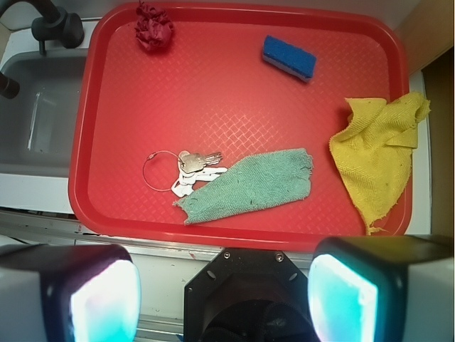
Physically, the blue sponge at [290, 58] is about 70 millimeters in length.
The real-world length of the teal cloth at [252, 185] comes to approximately 160 millimeters.
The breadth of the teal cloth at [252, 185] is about 61 millimeters.
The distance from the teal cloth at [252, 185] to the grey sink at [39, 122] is 301 millimeters.
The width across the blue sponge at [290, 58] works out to 33 millimeters.
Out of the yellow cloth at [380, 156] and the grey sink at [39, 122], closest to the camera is the yellow cloth.
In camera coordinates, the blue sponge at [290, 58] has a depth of 284 millimeters.
